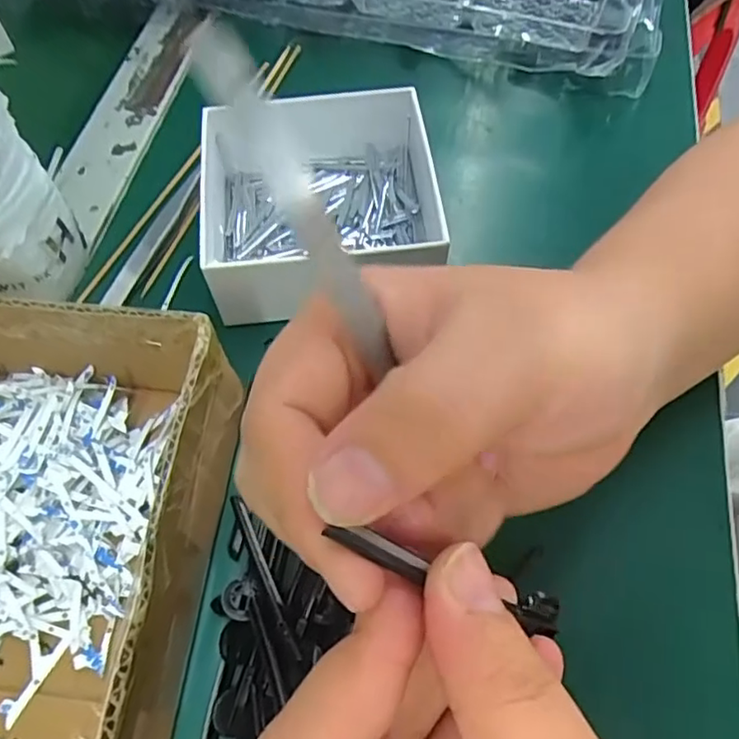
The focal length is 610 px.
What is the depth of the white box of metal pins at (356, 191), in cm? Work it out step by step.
Endpoints: (199, 211), (444, 211)
Real span ≈ 11.6 cm
Apparent span = 444 - 199 = 245 px
Depth = focal length · real span / apparent span = 610 · 11.6 / 245 = 28.9 cm
